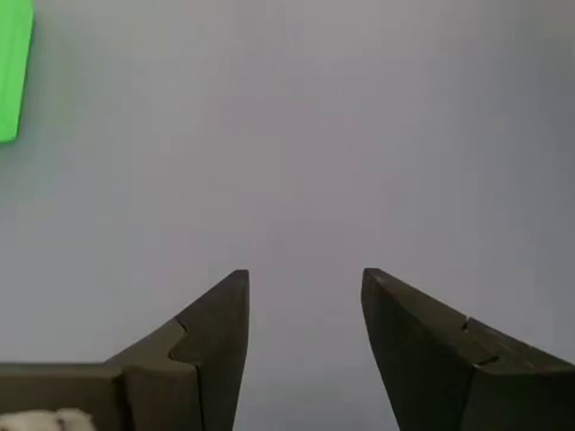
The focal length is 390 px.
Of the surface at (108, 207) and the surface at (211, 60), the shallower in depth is the surface at (108, 207).
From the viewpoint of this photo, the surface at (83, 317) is 193 mm away.
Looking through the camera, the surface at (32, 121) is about 241 mm away.
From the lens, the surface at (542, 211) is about 241 mm away.
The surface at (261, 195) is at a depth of 232 mm.
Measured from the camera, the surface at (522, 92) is 283 mm away.
